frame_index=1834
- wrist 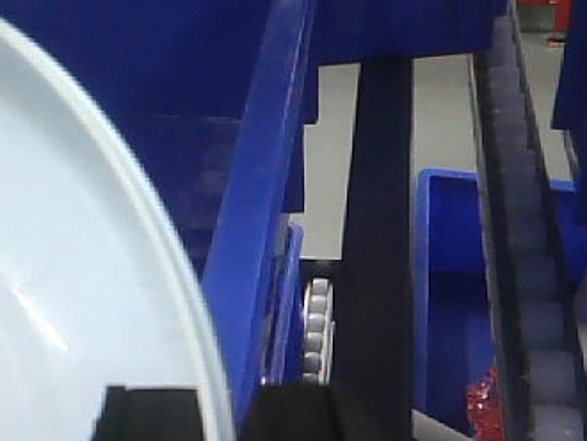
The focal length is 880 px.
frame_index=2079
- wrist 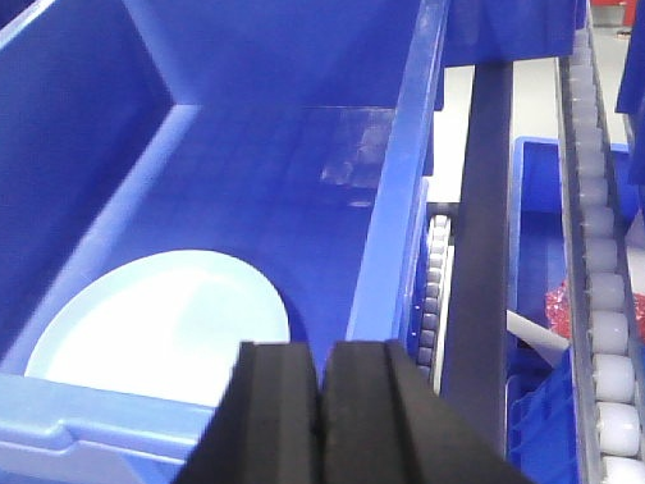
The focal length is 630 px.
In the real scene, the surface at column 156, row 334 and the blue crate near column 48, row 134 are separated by 22.5 centimeters, point to point.
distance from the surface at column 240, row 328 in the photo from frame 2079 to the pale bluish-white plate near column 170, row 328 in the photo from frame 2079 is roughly 5.2 centimeters
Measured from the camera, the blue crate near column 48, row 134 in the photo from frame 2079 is 55.7 centimeters away.
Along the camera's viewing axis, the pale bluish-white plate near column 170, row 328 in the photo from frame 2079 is 46.4 centimeters out.
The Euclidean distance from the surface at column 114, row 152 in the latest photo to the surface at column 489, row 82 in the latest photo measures 38.6 centimeters.
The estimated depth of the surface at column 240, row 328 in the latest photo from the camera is 45.7 centimeters.
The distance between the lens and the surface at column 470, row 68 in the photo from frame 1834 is 68.7 centimeters.
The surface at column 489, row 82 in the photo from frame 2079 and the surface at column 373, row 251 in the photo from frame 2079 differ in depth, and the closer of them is the surface at column 373, row 251 in the photo from frame 2079.
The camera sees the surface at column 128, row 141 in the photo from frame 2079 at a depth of 66.5 centimeters.
